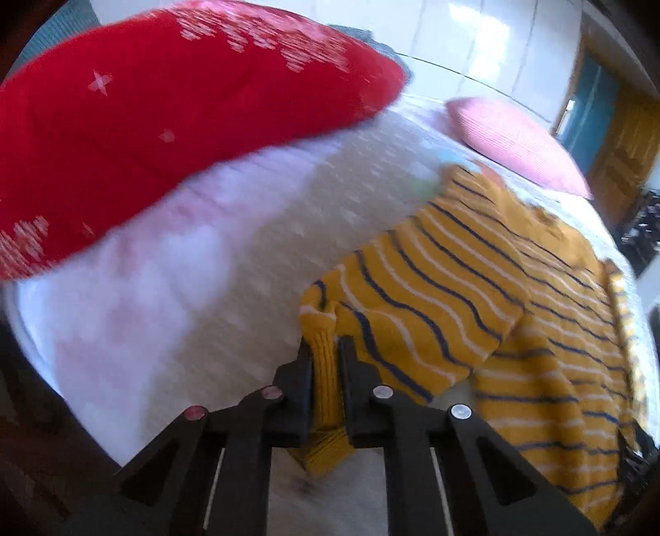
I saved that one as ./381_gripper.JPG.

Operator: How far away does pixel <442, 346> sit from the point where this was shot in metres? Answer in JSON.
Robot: {"value_m": 0.13}
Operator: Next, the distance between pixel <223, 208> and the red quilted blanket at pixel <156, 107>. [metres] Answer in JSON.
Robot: {"value_m": 0.13}
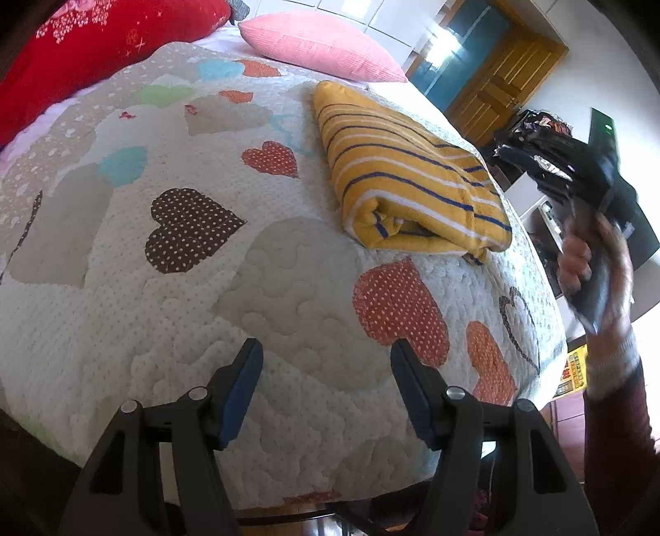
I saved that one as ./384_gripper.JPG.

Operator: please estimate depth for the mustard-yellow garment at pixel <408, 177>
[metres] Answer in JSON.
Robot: {"value_m": 0.19}
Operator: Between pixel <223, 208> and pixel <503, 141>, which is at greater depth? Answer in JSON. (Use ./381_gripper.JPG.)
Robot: {"value": "pixel <503, 141>"}
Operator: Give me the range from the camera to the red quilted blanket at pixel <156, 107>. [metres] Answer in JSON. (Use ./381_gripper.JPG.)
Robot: {"value_m": 0.16}
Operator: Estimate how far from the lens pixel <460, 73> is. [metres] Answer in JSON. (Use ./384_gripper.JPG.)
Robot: {"value_m": 1.93}
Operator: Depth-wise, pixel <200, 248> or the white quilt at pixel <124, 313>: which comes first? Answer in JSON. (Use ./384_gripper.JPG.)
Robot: {"value": "white quilt at pixel <124, 313>"}
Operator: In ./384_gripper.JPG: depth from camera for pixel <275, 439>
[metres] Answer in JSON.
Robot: {"value_m": 0.11}
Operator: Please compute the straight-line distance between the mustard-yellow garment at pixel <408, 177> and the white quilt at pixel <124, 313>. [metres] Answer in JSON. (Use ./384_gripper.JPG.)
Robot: {"value_m": 0.22}
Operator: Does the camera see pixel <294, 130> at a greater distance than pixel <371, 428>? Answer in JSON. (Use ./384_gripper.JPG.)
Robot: {"value": true}
